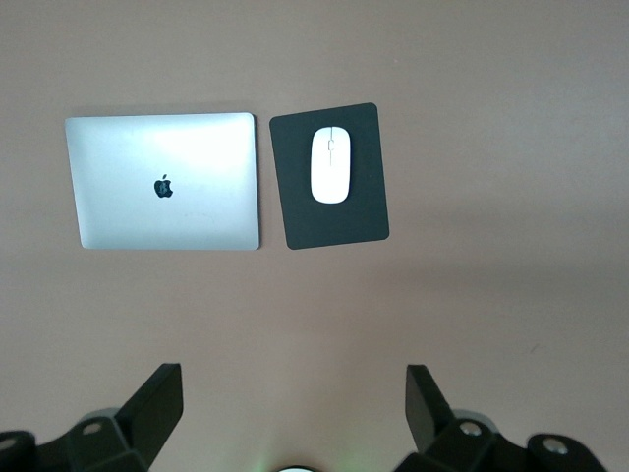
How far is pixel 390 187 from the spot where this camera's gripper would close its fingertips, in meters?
0.464

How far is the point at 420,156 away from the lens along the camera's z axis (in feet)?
1.889

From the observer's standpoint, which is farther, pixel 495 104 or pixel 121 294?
pixel 121 294

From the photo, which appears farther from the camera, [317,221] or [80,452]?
[317,221]

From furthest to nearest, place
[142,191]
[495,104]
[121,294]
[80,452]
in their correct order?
[121,294] → [142,191] → [495,104] → [80,452]

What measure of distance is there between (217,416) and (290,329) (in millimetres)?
219

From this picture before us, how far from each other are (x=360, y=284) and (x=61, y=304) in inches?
20.53

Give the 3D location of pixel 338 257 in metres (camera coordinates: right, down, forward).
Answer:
(0.034, 0.027, 0.614)

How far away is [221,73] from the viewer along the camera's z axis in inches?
22.46

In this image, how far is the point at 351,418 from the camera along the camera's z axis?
669 mm

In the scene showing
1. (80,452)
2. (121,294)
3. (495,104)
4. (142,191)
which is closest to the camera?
(80,452)

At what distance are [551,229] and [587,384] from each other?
27.6cm

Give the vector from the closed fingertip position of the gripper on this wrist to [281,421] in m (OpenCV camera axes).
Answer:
(-0.054, 0.262, 0.515)

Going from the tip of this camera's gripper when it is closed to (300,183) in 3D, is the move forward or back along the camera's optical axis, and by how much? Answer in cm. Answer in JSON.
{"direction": "forward", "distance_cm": 43.0}

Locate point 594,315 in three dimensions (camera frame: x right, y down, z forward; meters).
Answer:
(0.444, 0.120, 0.606)

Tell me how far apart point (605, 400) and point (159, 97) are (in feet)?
2.872

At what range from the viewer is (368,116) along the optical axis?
22.40 inches

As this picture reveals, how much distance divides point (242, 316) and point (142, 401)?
1.759 ft

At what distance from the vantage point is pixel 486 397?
645 mm

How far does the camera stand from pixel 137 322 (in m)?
0.659

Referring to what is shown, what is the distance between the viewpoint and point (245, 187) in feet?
1.943

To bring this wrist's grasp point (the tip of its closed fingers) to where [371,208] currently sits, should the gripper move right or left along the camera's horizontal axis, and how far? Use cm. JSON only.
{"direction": "right", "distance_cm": 9.4}

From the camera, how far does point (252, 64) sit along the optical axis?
56.5 centimetres

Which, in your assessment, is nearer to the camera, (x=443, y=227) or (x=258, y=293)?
(x=443, y=227)

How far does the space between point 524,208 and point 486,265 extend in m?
0.103

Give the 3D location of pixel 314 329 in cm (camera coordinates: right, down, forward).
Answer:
(-0.4, 15.1, 64.1)

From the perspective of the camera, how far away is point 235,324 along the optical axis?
648 millimetres
